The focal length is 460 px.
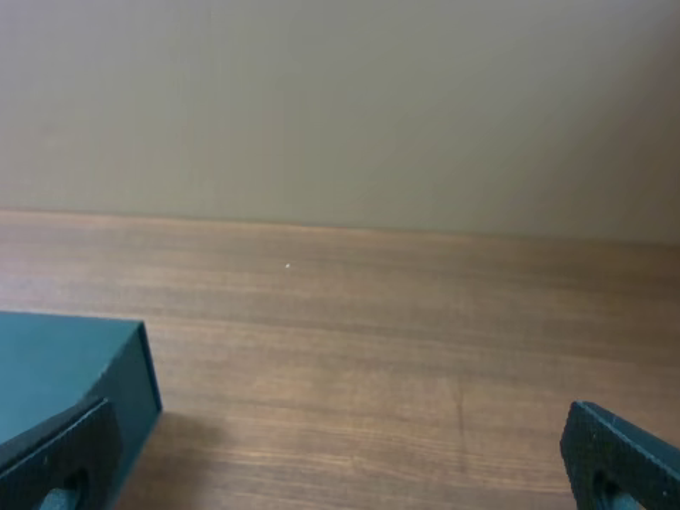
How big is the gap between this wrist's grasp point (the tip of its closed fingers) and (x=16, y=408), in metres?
0.221

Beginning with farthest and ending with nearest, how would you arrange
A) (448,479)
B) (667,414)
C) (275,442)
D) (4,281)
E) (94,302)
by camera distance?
(4,281) > (94,302) > (667,414) > (275,442) > (448,479)

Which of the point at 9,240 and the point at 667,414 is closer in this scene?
the point at 667,414

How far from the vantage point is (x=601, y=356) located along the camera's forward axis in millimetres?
408

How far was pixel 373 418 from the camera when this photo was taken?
0.340 m

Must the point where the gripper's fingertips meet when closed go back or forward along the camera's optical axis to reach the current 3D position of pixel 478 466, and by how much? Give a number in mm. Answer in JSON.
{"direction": "forward", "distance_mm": 210}

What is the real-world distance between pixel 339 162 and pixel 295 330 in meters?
0.260

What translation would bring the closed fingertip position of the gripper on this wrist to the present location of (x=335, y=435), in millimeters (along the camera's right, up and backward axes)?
(-4, -94, -231)

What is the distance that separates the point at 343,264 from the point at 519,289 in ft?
0.657

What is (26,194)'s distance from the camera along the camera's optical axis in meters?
0.664

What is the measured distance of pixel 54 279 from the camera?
50.4 cm

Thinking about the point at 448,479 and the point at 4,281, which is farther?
the point at 4,281

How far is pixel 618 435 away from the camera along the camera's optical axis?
77 mm

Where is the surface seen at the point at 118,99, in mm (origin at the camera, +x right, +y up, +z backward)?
(-283, 198, -585)

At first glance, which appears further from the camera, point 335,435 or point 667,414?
point 667,414

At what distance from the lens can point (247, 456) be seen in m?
0.308

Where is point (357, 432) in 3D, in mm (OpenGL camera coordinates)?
(13, -127, -328)

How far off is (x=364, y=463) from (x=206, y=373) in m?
0.153

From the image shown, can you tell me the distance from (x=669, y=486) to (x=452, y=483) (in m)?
0.256

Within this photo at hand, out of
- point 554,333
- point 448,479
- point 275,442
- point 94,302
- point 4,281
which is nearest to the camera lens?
point 448,479

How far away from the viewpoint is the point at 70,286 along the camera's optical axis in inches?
19.30

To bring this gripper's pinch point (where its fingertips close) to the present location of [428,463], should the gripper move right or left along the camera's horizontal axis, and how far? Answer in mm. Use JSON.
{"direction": "right", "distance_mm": 59}

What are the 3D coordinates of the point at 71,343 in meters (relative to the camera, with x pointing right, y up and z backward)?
(-0.164, -0.054, -0.281)

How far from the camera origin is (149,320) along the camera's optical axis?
17.39 inches

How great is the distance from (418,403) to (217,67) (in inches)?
17.68

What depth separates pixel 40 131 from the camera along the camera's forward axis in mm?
615

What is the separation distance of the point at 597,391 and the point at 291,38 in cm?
47.8
